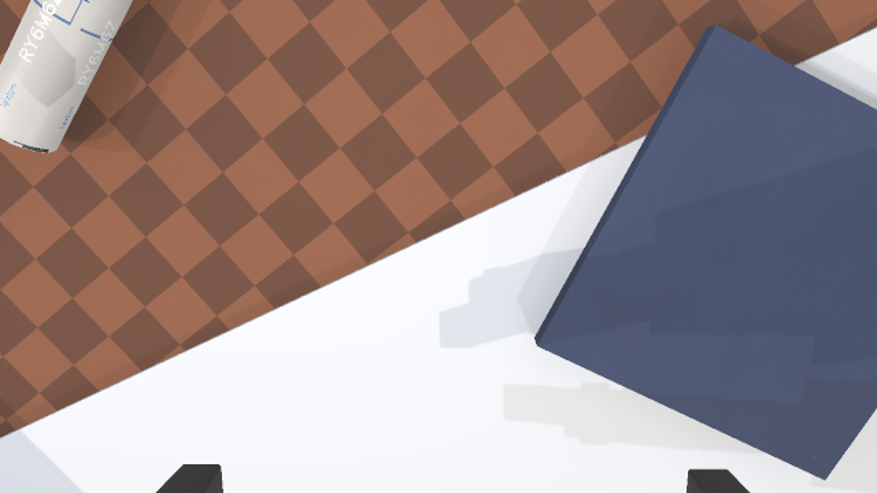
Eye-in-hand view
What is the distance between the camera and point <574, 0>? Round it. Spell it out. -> sixteen centimetres
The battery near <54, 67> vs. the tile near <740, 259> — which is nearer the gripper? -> the tile
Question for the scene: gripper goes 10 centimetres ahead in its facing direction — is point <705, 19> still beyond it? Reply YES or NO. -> NO
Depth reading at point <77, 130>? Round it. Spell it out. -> seventeen centimetres
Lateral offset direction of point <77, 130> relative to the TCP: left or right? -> left
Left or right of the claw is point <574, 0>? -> right
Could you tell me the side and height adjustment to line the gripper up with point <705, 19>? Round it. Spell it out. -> right by six centimetres, up by ten centimetres
